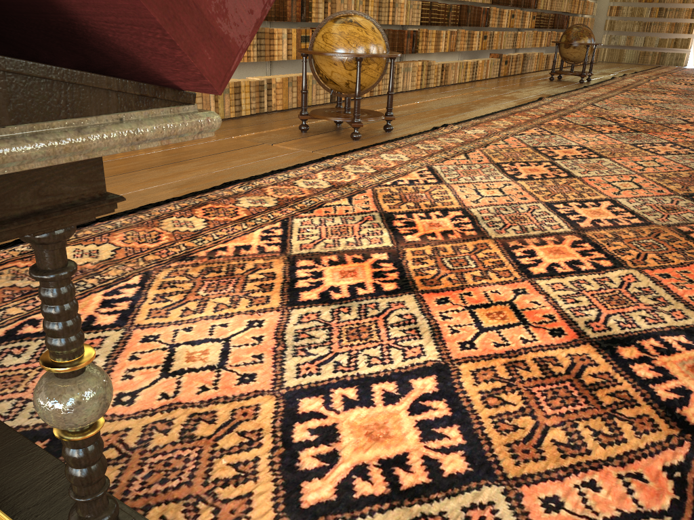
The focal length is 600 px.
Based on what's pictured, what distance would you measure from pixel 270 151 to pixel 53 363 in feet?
18.1

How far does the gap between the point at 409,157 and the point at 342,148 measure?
2.76 feet

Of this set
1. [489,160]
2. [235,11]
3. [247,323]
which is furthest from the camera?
[489,160]

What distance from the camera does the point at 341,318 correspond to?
288 cm

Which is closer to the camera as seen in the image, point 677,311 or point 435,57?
point 677,311

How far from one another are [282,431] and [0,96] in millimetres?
1508

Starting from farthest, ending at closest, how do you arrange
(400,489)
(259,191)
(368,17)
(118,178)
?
(368,17), (118,178), (259,191), (400,489)

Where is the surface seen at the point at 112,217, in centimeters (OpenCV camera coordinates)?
(-162, -38, 415)

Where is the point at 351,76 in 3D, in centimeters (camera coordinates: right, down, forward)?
(5, -231, 709)

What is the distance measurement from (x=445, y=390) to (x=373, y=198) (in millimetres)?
2713

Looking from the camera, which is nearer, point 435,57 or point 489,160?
point 489,160

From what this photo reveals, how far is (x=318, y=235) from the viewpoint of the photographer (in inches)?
156

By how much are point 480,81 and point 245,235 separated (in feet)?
41.7

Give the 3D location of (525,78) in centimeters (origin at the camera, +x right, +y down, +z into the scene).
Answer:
(487, -527, 1639)

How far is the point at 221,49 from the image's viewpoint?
3.33 ft

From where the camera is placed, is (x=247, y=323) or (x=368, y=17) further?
(x=368, y=17)

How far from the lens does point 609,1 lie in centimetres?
2620

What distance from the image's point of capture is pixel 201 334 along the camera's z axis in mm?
2691

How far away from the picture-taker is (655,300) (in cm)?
322

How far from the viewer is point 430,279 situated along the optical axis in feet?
11.0

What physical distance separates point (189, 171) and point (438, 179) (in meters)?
2.29

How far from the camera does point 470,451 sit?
2.03 metres

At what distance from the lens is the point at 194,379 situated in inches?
93.0
